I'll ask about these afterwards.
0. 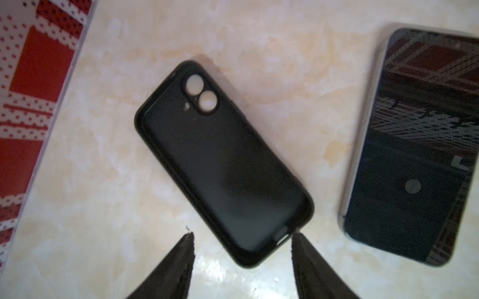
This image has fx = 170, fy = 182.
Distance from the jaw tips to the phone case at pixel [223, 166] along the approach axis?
Around 5.3 centimetres.
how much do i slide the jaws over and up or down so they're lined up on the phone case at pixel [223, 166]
Left by 1.4 centimetres / up by 1.6 centimetres.
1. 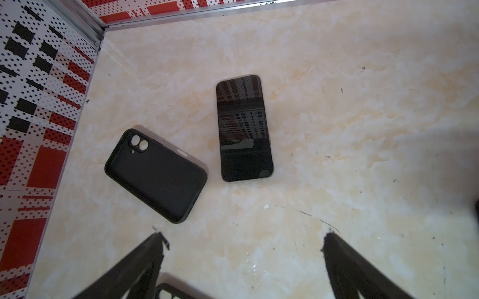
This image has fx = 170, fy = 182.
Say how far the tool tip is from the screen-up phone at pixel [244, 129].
Around 16.0 centimetres.
